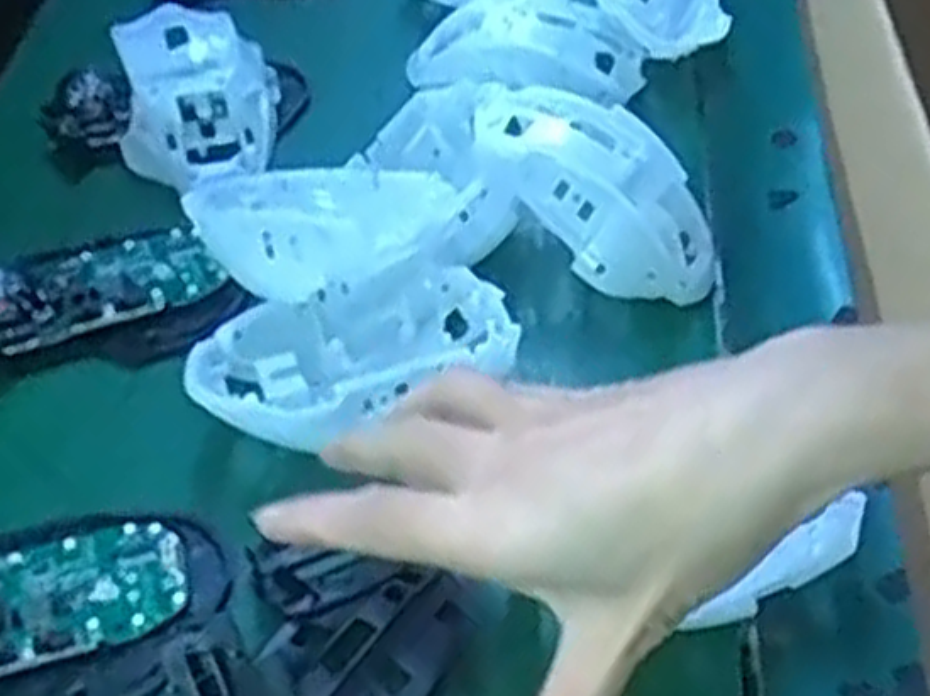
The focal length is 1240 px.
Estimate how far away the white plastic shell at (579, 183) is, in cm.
50.0
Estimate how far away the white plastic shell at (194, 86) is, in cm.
55.8
